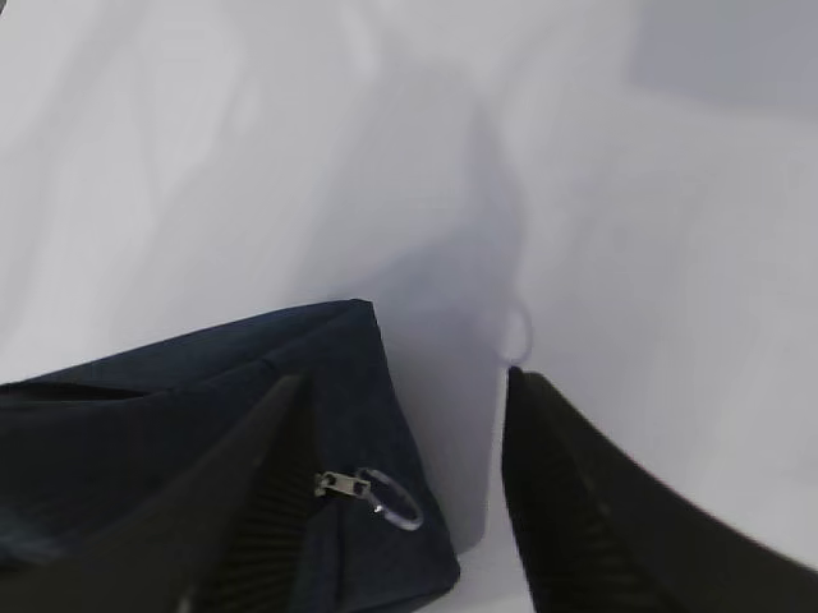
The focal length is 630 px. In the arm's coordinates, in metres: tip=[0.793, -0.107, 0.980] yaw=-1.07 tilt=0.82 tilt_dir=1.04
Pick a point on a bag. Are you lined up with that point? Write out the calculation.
Bag: pixel (228, 466)
Where the gripper would land, going straight down: (593, 429)
Offset right in the picture: about -0.004 m
Offset up in the picture: about -0.008 m
Picture right, in the arm's axes = (cos(yaw), sin(yaw)) = (cos(-1.07), sin(-1.07)) = (0.480, -0.877)
Picture up, in the arm's axes = (-sin(yaw), cos(yaw)) = (0.877, 0.480)
Move = offset right * picture right + offset up * picture up = -0.004 * (0.480, -0.877) + (-0.008) * (0.877, 0.480) = (-0.009, 0.000) m
Target = tip + move = (0.793, -0.107) + (-0.009, 0.000) = (0.784, -0.107) m
Length of the move = sqrt((-0.009)^2 + 0.000^2) = 0.009 m
Lined up (within 0.02 m)? 0.009 < 0.02, so yes
